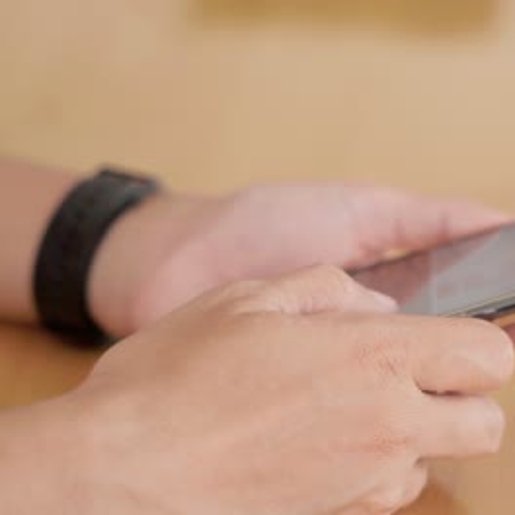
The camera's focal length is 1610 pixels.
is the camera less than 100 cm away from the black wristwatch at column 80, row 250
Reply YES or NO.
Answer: YES
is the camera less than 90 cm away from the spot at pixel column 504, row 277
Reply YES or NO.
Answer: YES
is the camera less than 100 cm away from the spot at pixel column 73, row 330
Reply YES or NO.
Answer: YES
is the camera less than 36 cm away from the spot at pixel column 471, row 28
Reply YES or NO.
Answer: NO
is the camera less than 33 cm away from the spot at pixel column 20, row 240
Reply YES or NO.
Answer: NO
